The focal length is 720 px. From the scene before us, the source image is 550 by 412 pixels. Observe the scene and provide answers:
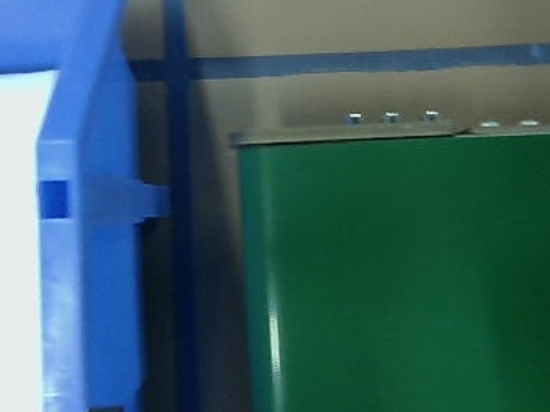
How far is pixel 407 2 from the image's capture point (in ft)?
1.069

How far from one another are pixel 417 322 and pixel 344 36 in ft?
0.455

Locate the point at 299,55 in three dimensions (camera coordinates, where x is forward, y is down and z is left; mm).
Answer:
(329, -69, -11)

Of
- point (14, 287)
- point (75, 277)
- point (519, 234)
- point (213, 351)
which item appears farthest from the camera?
point (213, 351)

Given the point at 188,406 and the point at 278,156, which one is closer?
the point at 278,156

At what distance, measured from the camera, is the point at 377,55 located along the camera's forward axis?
1.073 ft

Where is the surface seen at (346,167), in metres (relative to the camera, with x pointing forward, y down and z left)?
(0.259, -0.014, -0.026)

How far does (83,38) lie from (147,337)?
0.499 ft

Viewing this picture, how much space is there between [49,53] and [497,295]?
202mm

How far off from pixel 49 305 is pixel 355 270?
0.109 m

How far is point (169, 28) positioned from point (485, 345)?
194 millimetres

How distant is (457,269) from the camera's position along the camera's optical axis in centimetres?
25.9

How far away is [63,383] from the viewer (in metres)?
0.197

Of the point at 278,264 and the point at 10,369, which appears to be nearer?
the point at 278,264

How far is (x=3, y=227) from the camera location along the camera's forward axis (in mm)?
304

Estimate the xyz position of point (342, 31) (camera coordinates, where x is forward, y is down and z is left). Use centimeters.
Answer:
(32.7, -8.0, -3.1)

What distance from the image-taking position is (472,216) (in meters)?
0.258

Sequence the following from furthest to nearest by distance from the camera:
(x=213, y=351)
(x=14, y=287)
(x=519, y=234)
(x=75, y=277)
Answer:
(x=213, y=351) > (x=14, y=287) > (x=519, y=234) > (x=75, y=277)

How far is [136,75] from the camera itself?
331 millimetres

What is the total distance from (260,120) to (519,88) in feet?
0.391

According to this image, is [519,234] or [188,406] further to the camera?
[188,406]

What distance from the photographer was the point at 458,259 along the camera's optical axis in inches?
10.18

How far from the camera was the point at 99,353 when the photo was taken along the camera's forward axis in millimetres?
243
